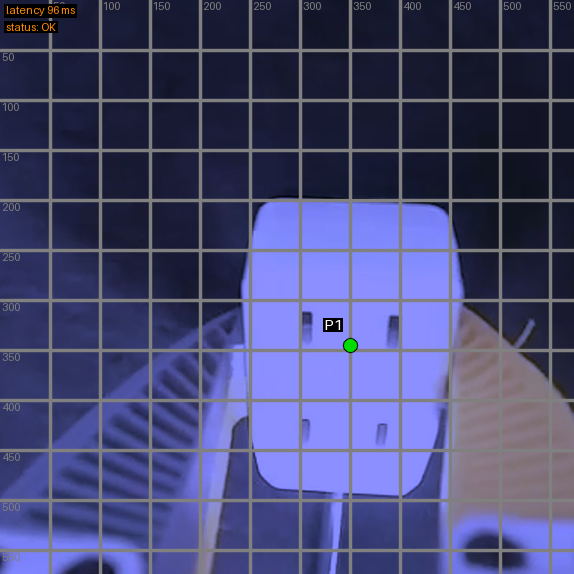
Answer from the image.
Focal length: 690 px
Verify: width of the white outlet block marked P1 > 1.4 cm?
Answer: Yes.
